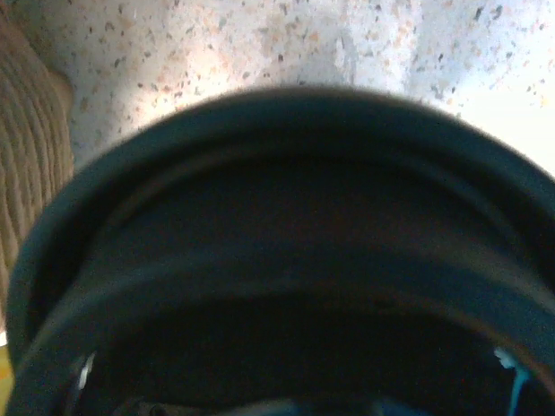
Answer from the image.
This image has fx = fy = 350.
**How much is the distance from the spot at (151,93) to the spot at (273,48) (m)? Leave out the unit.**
0.052

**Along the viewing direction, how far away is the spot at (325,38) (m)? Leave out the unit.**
0.131

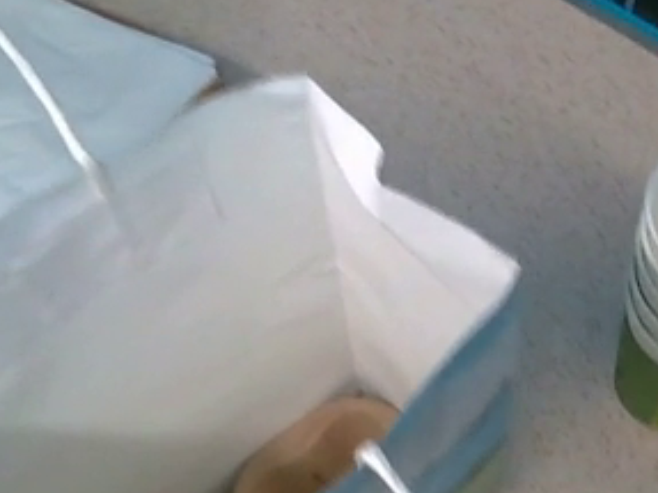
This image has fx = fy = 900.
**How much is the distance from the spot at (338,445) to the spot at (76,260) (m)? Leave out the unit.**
0.213

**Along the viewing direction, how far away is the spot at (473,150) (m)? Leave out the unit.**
0.640

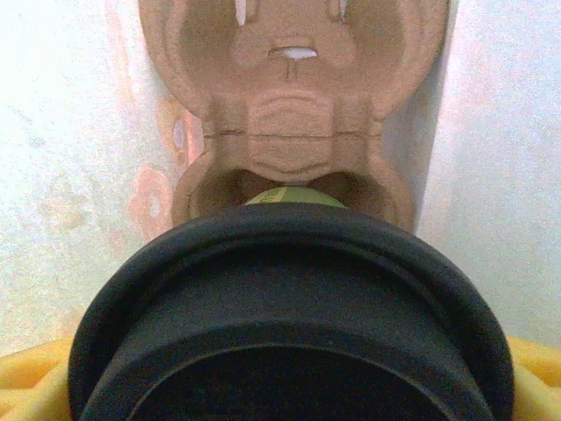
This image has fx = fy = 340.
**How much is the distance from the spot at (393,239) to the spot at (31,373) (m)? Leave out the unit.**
0.076

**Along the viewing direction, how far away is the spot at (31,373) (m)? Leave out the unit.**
0.069

